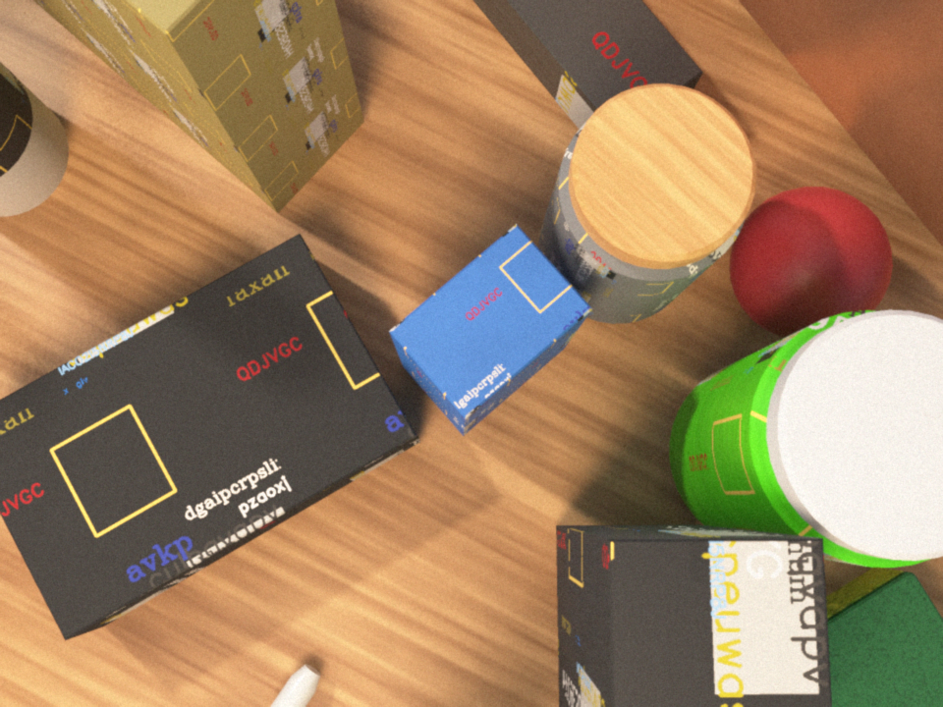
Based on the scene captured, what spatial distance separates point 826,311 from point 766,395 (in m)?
0.100

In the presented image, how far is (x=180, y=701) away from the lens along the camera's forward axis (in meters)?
0.428

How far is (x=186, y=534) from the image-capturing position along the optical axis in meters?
0.395

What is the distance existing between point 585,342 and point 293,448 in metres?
0.143

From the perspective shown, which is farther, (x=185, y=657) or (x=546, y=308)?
(x=185, y=657)

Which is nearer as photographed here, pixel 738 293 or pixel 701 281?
pixel 738 293

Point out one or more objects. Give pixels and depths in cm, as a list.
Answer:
- ball [809,259]: 39.5 cm
- box [489,329]: 35.4 cm

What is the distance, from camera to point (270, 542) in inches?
17.26

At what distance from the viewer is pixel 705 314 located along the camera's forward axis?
45.7 centimetres

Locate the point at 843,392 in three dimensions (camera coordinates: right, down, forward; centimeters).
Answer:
(11.4, 1.2, 30.2)

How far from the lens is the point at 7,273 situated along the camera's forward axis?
0.454 metres

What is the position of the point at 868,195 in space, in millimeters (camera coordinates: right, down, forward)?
(188, -75, 466)

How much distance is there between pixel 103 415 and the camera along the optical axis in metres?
0.401

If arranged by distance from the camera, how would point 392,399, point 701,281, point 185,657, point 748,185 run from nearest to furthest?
point 748,185 < point 392,399 < point 185,657 < point 701,281

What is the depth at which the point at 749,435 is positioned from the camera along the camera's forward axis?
32.0 centimetres

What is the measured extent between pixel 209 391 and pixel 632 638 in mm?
205

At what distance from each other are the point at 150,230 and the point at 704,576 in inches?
11.89

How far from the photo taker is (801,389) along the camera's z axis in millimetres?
302
